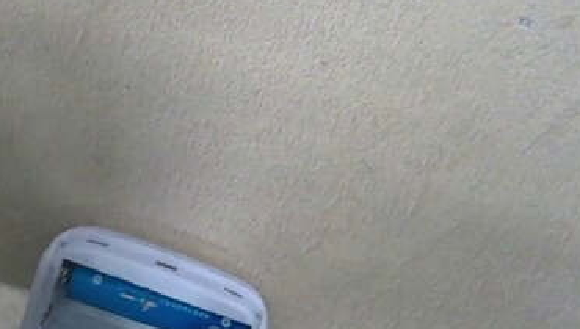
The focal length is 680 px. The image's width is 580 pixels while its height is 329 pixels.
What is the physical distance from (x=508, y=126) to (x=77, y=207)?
0.099m

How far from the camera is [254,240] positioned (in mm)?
160

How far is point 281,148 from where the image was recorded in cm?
15.5

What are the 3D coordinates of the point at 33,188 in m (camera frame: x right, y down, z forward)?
(-0.061, 0.006, 0.156)

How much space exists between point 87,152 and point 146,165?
0.046 feet

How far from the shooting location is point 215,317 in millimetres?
154

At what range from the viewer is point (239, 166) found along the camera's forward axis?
15.6 centimetres

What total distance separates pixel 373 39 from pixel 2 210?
0.094 m

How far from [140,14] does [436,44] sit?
0.208 ft

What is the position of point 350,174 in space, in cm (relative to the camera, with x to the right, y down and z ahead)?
(1.3, 0.3, 15.7)

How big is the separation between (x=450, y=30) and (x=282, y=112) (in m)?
0.039

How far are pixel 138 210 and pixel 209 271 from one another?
0.072ft

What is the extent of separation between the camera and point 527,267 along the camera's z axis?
163 millimetres

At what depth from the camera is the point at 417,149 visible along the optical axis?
156mm

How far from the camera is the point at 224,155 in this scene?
155 mm

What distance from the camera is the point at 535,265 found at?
0.534 ft

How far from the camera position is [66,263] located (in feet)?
0.499

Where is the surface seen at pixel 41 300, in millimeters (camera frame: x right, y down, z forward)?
(-58, 31, 151)
